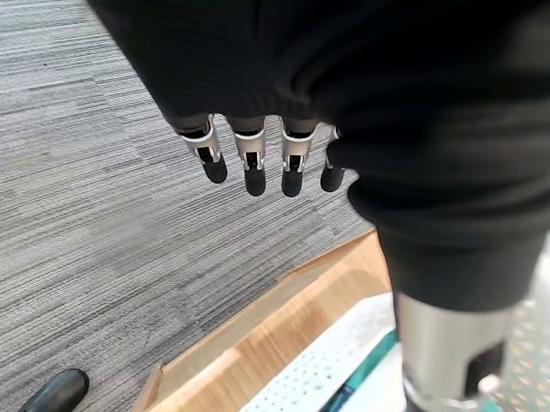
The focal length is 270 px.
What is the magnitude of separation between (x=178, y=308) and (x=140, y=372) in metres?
0.130

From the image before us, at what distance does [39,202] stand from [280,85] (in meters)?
0.689

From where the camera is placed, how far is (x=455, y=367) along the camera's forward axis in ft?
0.250

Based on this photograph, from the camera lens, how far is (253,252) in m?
0.660

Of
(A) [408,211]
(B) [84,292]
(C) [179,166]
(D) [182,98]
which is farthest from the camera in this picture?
(C) [179,166]

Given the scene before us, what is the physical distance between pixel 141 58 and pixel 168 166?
25.55 inches

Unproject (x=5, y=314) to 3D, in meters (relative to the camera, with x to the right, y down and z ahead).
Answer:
(-0.496, 0.168, 0.480)

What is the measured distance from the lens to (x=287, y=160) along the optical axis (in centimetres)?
17.7

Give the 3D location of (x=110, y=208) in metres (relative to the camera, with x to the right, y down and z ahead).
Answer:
(-0.372, -0.029, 0.590)

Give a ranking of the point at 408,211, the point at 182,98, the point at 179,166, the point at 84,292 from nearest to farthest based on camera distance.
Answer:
1. the point at 408,211
2. the point at 182,98
3. the point at 84,292
4. the point at 179,166

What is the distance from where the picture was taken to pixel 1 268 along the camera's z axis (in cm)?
49.7

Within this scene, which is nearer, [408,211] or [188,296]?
[408,211]

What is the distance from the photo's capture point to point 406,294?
7.4cm

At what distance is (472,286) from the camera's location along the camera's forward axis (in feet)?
0.200

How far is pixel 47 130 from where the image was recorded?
0.600m

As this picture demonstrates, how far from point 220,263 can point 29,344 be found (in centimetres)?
36.5

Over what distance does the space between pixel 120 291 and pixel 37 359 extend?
16.8 cm

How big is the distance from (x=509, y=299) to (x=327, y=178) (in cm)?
11.7

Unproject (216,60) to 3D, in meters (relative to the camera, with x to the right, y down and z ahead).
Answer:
(-0.016, -0.039, 0.065)

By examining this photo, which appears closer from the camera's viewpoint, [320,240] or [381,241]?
[381,241]

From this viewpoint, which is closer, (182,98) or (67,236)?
(182,98)

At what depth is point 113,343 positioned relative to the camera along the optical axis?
51.8cm

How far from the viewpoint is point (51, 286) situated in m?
0.515
